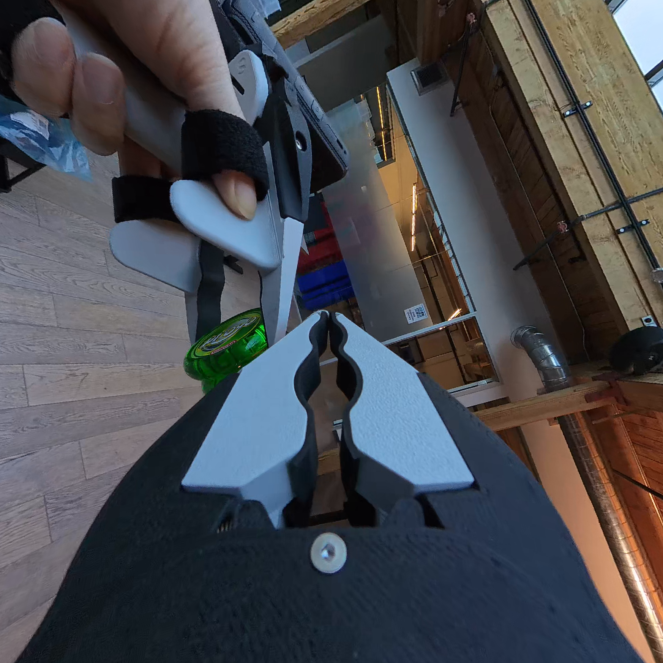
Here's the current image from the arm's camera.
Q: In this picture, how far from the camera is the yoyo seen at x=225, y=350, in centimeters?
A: 14.3 cm.
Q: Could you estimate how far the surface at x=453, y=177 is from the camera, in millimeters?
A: 4337 mm.
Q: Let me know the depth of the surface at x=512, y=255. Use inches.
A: 159.1 in.
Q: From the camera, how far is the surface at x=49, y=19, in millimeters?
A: 105 mm.
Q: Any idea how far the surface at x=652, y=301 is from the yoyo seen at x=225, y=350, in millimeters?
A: 3625 mm.
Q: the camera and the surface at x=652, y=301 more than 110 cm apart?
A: Yes.
